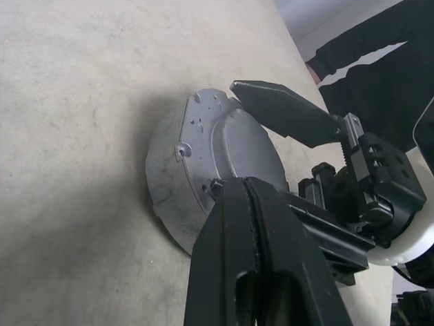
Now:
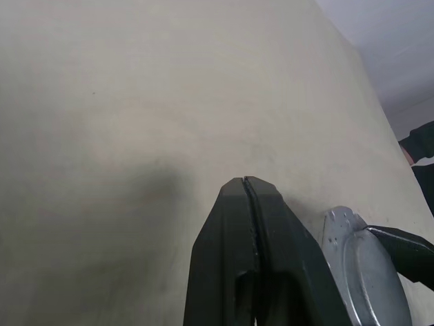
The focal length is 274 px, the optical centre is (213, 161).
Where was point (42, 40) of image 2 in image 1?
out of view
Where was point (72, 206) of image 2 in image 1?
out of view
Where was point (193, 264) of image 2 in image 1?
on the gripper
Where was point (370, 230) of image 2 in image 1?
[242, 108]
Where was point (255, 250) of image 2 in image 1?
on the gripper
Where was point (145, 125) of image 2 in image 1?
out of view
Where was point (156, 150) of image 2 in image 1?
out of view
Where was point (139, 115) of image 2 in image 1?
out of view
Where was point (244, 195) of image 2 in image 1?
on the gripper
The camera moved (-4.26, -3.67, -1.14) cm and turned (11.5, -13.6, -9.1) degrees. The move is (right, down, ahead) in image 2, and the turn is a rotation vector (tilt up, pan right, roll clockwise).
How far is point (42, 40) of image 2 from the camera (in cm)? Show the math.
Same point in image 1: out of view, so can't triangulate
Depth ≈ 11.8 cm
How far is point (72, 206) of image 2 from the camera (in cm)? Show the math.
Same point in image 1: out of view, so can't triangulate
Depth ≈ 9.9 cm
